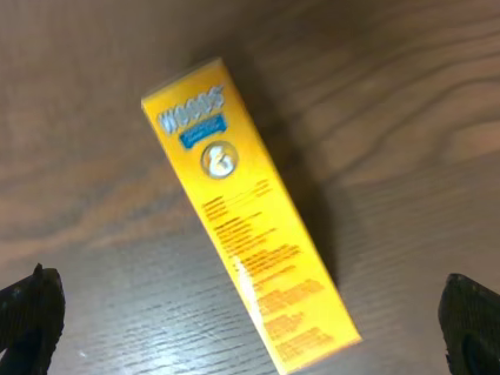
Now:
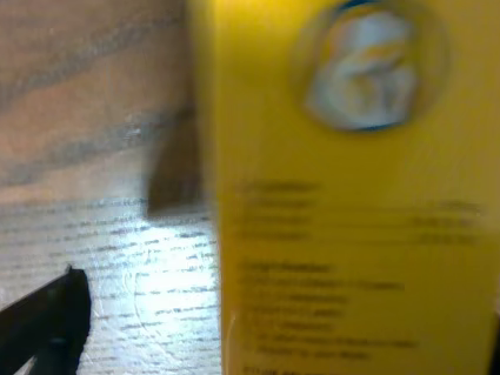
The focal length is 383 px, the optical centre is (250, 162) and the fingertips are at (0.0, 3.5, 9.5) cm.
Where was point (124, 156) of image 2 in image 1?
[166, 210]
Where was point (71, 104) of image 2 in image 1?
[137, 188]
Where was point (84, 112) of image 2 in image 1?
[144, 192]
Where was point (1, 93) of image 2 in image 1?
[101, 189]
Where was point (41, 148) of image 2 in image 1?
[124, 212]
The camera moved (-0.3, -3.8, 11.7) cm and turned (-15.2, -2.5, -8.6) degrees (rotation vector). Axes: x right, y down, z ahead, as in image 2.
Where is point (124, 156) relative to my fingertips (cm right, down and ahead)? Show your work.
Same point in image 1: (166, 210)
Lens distortion: small
Corrected for the turn = (166, 210) rotated by (15.2, 2.5, 8.6) degrees = (184, 96)
Disparity in x = 184 - 124 = 60 px
Pixels from centre = 184 - 250 = -66 px
Depth = (focal length * move right - pixels from centre * move ahead) / disparity = (383 * (-0.3) - (-66) * 11.7) / 60 = (-114.9 - (-772.2)) / 60 = 657.3 / 60 = 11.0 cm
Right of the camera = (x - centre x) * depth / focal length = (124 - 250) * 11.0 / 383 = -3.6 cm
Down from the camera = (y - centre y) * depth / focal length = (156 - 162) * 11.0 / 383 = -0.2 cm
Offset = (right, down, depth) - fingertips = (-3.6, -0.2, 11.0) - (0.0, 3.5, 9.5) = (-3.6, -3.7, 1.5) cm
Between the fingers? no
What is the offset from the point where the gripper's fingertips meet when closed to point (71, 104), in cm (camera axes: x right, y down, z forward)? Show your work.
Same point in image 1: (137, 188)
Lens distortion: small
Corrected for the turn = (137, 188) rotated by (15.2, 2.5, 8.6) degrees = (158, 70)
Disparity in x = 158 - 71 = 87 px
Pixels from centre = 158 - 250 = -92 px
Depth = (focal length * move right - pixels from centre * move ahead) / disparity = (383 * (-0.3) - (-92) * 11.7) / 87 = (-114.9 - (-1076.4)) / 87 = 961.5 / 87 = 11.1 cm
Right of the camera = (x - centre x) * depth / focal length = (71 - 250) * 11.1 / 383 = -5.2 cm
Down from the camera = (y - centre y) * depth / focal length = (104 - 162) * 11.1 / 383 = -1.7 cm
Offset = (right, down, depth) - fingertips = (-5.2, -1.7, 11.1) - (0.0, 3.5, 9.5) = (-5.2, -5.2, 1.6) cm
Between the fingers? no
